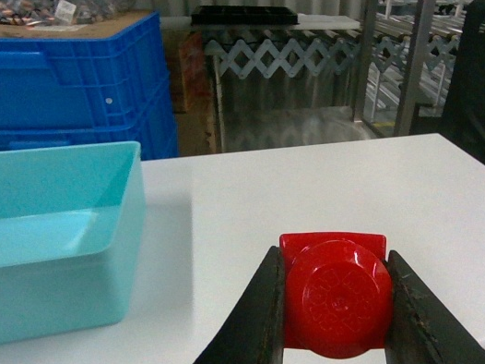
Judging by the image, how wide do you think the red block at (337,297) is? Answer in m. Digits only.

0.025

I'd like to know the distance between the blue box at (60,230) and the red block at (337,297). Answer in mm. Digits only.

536

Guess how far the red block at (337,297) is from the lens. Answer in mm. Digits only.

84

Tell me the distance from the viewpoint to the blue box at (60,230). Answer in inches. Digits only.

19.9

